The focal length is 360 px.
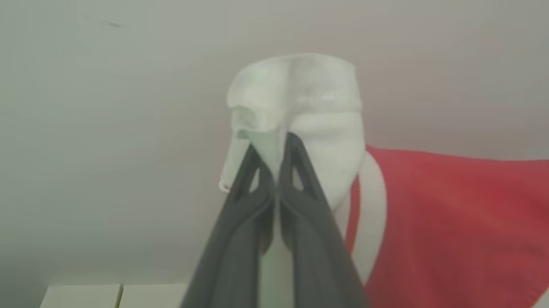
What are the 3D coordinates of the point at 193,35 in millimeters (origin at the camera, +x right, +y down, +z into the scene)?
(-64, -94, 275)

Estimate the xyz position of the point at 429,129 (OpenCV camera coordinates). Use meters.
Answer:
(0.148, -0.024, 0.330)

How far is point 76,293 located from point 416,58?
0.442 m

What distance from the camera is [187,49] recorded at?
283 mm

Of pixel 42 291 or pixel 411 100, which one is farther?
pixel 42 291

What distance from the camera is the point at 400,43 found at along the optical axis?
27.8cm

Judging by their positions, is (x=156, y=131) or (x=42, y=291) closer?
(x=156, y=131)

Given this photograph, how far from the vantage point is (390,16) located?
0.264 metres

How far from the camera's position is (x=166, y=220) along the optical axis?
38.5cm

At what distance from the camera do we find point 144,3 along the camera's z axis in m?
0.260

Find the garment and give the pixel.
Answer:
(518, 224)

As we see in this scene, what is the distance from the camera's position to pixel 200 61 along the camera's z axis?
28.8 cm

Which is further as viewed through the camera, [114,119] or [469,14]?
[114,119]

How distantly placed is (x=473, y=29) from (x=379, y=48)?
7.8 cm

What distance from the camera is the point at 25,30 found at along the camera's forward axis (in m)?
0.273

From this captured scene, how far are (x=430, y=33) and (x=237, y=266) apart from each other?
0.271 m

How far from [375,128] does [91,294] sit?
1.208 ft

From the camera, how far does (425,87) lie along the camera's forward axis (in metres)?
0.302
